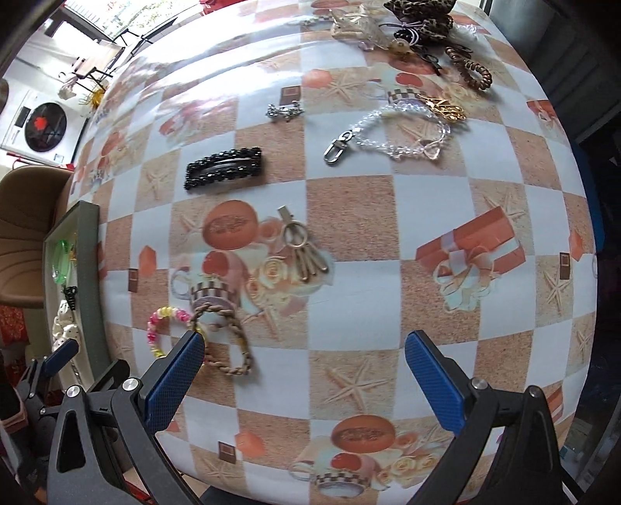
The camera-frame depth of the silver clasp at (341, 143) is 16.9 cm.
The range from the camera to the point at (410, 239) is 15.8 cm.
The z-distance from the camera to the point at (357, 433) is 15.6 cm.
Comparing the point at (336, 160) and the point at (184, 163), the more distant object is the point at (184, 163).
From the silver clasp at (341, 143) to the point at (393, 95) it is 7.7 cm.
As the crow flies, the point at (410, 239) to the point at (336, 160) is 8.2 cm.
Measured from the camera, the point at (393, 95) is 16.4 cm away.
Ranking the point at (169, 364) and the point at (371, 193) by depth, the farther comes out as the point at (371, 193).
